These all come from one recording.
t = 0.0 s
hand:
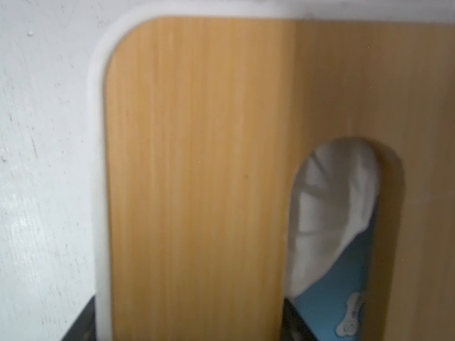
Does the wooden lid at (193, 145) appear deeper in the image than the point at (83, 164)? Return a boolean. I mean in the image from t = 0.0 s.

false

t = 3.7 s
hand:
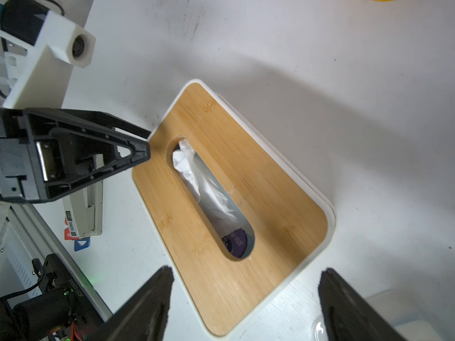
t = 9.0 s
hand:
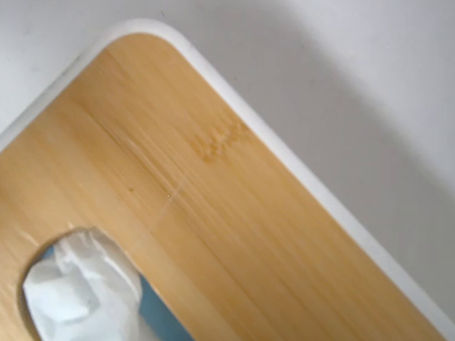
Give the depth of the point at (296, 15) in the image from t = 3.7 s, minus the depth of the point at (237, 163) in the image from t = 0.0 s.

6.1 in

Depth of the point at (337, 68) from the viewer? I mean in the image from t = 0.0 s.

3.0 in

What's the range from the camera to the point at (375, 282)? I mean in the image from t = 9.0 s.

3.9 in

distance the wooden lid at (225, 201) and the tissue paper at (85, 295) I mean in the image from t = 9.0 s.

1.5 in

